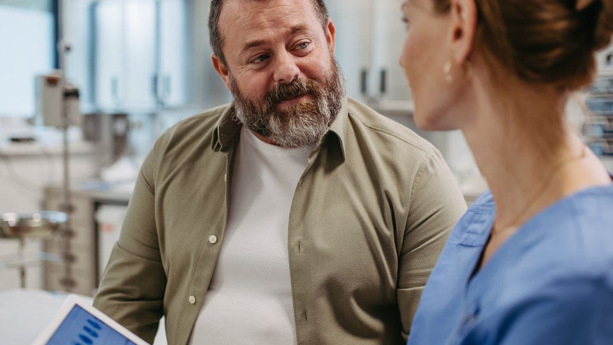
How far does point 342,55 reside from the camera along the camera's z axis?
342 centimetres

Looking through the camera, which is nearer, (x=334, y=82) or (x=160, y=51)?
(x=334, y=82)

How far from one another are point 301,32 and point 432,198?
445 millimetres

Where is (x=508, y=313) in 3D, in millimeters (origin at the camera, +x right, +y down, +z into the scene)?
(197, 137, 600)

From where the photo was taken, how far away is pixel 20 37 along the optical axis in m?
4.13

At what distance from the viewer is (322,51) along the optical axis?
134 centimetres

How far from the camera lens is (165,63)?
156 inches

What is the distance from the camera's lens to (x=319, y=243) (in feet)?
3.93

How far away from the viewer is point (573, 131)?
0.72 m

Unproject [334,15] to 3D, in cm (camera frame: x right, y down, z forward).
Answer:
(16, -88, 340)

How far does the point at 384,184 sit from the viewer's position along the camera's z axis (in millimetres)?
1223

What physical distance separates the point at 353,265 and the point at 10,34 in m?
3.74

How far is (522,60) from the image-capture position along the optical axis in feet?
2.18

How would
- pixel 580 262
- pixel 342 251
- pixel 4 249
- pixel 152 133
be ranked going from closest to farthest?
pixel 580 262 < pixel 342 251 < pixel 4 249 < pixel 152 133

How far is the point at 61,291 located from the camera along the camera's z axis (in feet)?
12.8

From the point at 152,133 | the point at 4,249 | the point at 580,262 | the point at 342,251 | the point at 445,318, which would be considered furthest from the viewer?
the point at 152,133

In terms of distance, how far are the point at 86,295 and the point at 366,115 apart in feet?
9.58

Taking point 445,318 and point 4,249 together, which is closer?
point 445,318

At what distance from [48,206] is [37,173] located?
23 cm

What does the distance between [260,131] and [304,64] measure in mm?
176

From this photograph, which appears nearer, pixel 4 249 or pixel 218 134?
pixel 218 134

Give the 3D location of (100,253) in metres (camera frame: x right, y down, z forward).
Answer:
(-1.28, 0.50, 3.75)

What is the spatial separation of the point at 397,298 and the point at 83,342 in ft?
2.04
